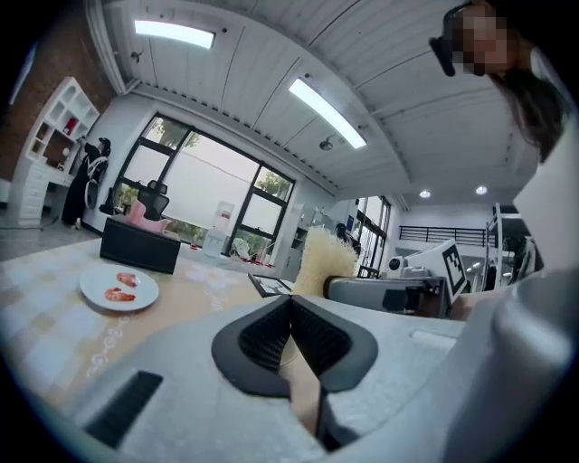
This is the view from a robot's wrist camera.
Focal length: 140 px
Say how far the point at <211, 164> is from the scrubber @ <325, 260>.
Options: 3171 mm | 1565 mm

3171 mm

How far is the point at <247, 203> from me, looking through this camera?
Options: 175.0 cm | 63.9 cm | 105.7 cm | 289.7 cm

289.7 cm

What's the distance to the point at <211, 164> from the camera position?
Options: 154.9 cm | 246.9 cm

246.9 cm

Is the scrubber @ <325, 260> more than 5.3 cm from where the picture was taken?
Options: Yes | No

Yes

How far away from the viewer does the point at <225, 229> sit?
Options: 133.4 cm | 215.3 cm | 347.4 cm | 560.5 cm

215.3 cm

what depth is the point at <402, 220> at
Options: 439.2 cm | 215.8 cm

439.2 cm

